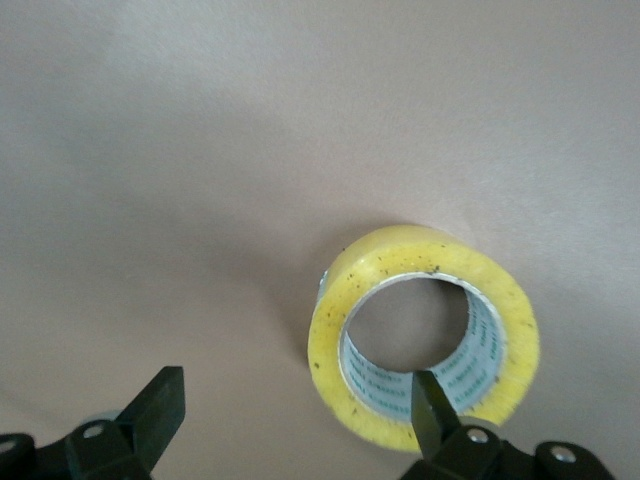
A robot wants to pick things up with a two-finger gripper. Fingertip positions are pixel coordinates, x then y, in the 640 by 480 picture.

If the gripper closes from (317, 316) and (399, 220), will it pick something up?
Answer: No

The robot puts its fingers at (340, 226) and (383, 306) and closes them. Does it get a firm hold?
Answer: Yes

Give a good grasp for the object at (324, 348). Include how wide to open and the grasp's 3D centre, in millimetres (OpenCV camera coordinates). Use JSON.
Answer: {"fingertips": [[441, 391], [475, 230]], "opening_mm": 90, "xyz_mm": [71, 37, 203]}

